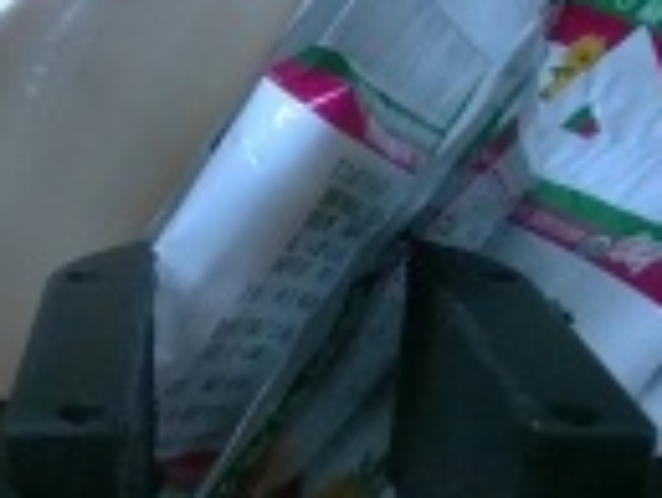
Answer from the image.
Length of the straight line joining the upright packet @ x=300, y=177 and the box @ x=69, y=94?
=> ~0.027 meters
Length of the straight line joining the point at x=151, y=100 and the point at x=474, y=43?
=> ~0.051 meters
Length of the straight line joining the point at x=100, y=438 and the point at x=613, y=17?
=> ~0.127 meters
